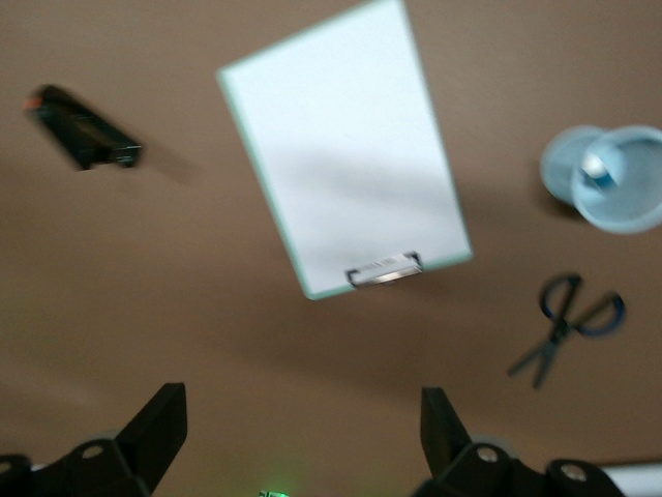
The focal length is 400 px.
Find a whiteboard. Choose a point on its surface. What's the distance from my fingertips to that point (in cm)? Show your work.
Where the fingertips would meet: at (307, 396), depth: about 16.4 cm
Whiteboard: at (332, 109), depth: about 47.0 cm
Forward = object depth - fingertip depth = 47.0 - 16.4 = 30.6 cm
Right of the fingertips: about 1.0 cm
Down from the fingertips: about -22.6 cm
Distance = sqrt(forward^2 + right^2 + down^2) = sqrt(30.6^2 + 1.0^2 + (-22.6)^2) = 38.1 cm
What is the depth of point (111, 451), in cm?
10.8
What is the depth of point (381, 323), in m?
0.544
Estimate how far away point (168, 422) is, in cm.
13.4
